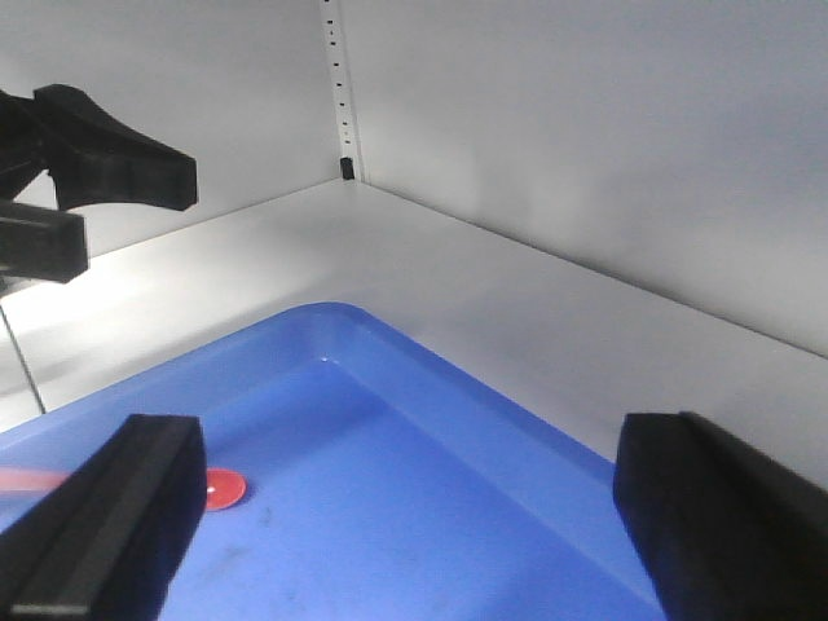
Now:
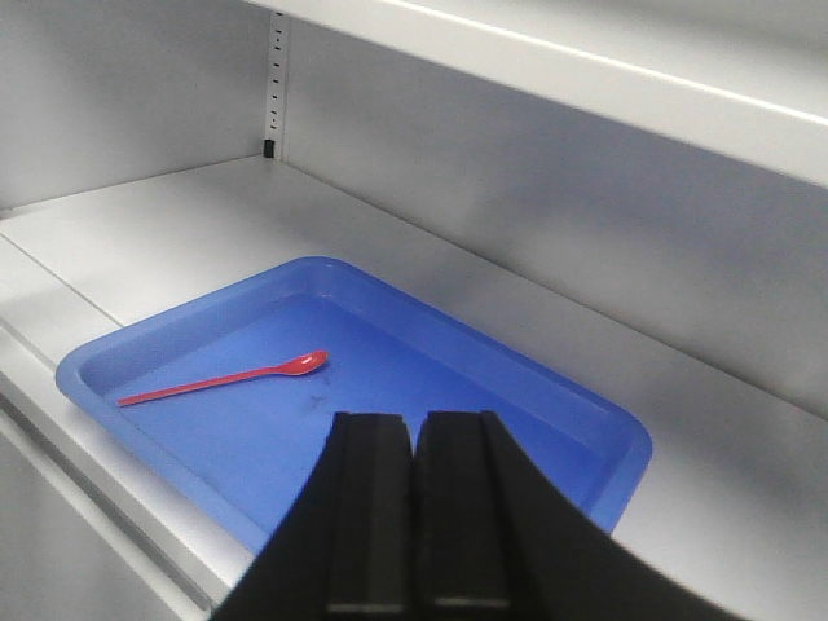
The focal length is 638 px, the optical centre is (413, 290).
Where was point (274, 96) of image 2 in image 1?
[342, 103]
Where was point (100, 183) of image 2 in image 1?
[138, 236]
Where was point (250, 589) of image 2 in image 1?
on the gripper
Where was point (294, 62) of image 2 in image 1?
[354, 56]
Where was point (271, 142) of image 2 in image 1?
[348, 161]
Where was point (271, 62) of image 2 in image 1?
[330, 63]
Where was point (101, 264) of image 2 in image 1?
[79, 337]
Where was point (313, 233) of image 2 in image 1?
[364, 267]
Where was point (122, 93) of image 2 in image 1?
[140, 129]
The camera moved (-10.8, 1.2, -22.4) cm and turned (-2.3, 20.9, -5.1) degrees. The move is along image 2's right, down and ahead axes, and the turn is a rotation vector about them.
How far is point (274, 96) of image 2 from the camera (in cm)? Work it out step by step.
Same point in image 1: (342, 103)
Lens distortion: small
Without the rotation = (342, 103) rotated by (2.3, -20.9, 5.1) degrees = (103, 34)
Parallax in x = 103 - 274 = -171 px
Pixels from centre = 103 - 413 = -310 px
Depth = (focal length * move right - pixels from centre * move ahead) / parallax = (638 * (-10.8) - (-310) * (-22.4)) / (-171) = (-6890.4 - 6944) / (-171) = -13834.4 / (-171) = 80.9 cm
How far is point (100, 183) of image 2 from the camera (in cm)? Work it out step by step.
Same point in image 1: (138, 236)
Lens distortion: small
Without the rotation = (138, 236) rotated by (2.3, -20.9, 5.1) degrees = (-201, 147)
Parallax in x = -201 - 100 = -301 px
Pixels from centre = -201 - 413 = -614 px
Depth = (focal length * move right - pixels from centre * move ahead) / parallax = (638 * (-10.8) - (-614) * (-22.4)) / (-301) = (-6890.4 - 13753.6) / (-301) = -20644 / (-301) = 68.6 cm
